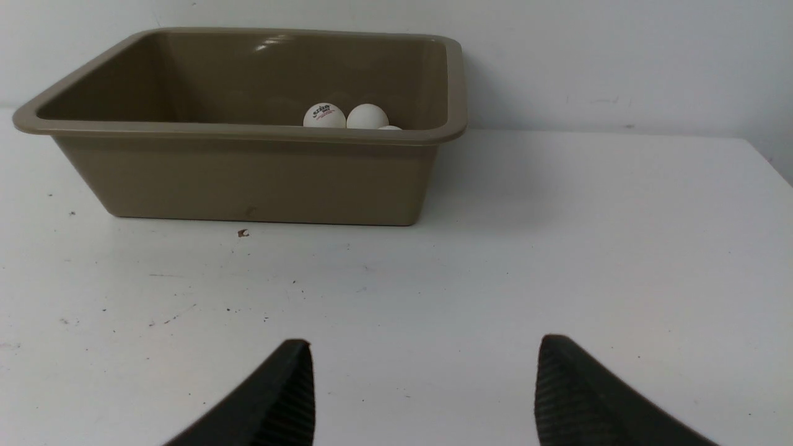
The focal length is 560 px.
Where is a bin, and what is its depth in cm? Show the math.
Position in the image: (248, 179)
Endpoints: (13, 117), (464, 131)
Size in pixels = √((464 - 13)² + (131 - 117)²) = 451 px
True size ≈ 29.7 cm
Depth = focal length · true size / size in pixels = 560 · 29.7 / 451 = 36.9 cm
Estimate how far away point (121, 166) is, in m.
0.388
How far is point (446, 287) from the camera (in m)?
0.375
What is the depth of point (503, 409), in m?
0.294
